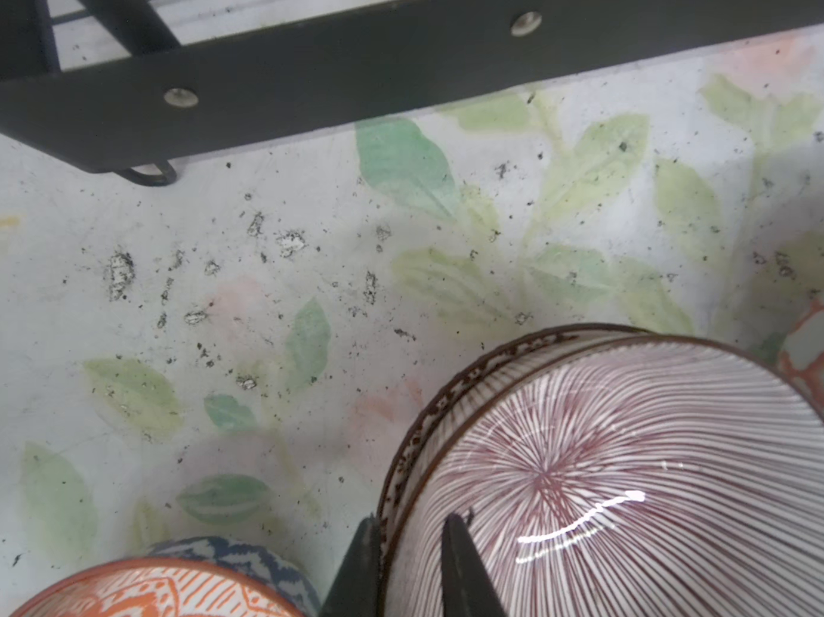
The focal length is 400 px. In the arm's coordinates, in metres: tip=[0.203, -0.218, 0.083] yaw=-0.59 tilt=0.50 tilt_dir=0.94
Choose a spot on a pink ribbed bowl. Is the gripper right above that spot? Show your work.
Pink ribbed bowl: at (629, 515)
Where the gripper would land: (409, 534)
Offset right in the picture ≈ 0.068 m
Offset up in the picture ≈ -0.006 m (measured in the arm's xy plane; from this camera angle, the point appears above the landing spot)
Picture right, in the arm's axes = (cos(yaw), sin(yaw)) = (cos(-0.59), sin(-0.59)) = (0.831, -0.556)
Picture up, in the arm's axes = (-sin(yaw), cos(yaw)) = (0.556, 0.831)
Move = offset right × picture right + offset up × picture up = 0.068 × (0.831, -0.556) + (-0.006) × (0.556, 0.831) = (0.053, -0.043) m
Target = tip + move = (0.203, -0.218) + (0.053, -0.043) = (0.256, -0.261) m
Distance to move = √(0.053² + (-0.043)²) = 0.068 m
Lined up (within 0.02 m)? 0.068 ≥ 0.02, so no
